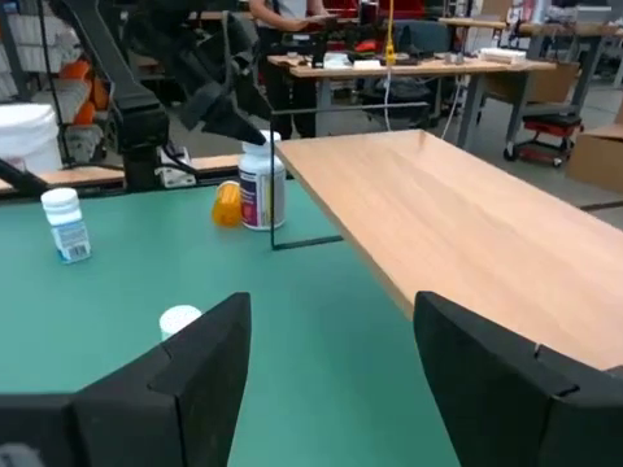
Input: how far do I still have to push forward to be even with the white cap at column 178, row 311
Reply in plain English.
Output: Something like 20.6 cm.
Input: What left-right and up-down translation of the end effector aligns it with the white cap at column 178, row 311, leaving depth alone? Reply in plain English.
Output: 10.4 cm to the left and 12.5 cm down.
